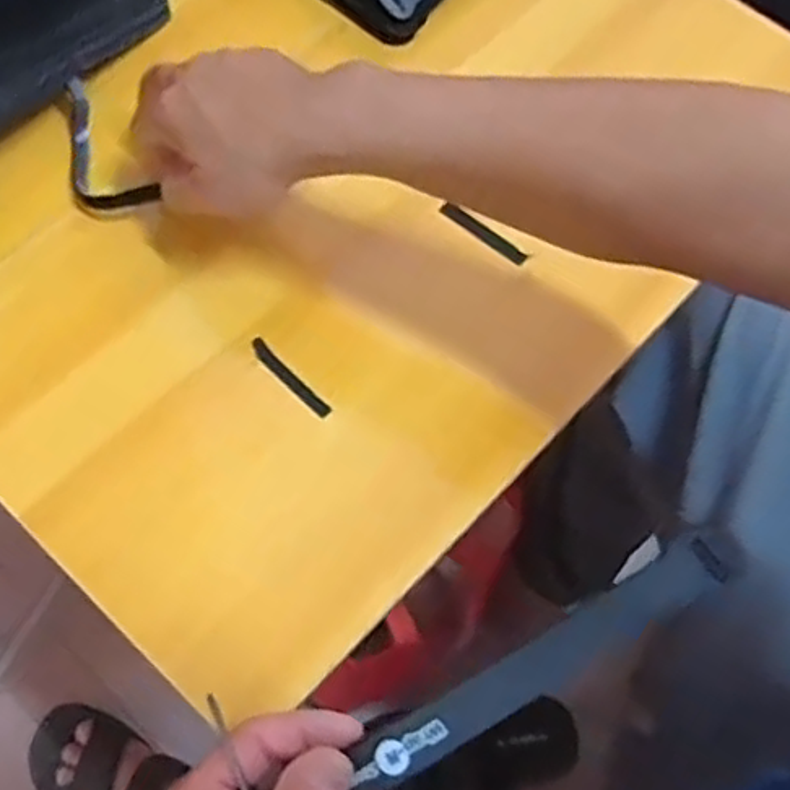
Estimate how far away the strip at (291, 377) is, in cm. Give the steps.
Edge pixels: (251, 340), (328, 416)
True size ≈ 6.1 cm
Size in pixels = √((328 − 251)² + (416 − 340)²) = 108 px
Focal length ≈ 930 px
Distance = focal length × true size / size in pixels = 930 × 6.1 / 108 = 52.5 cm
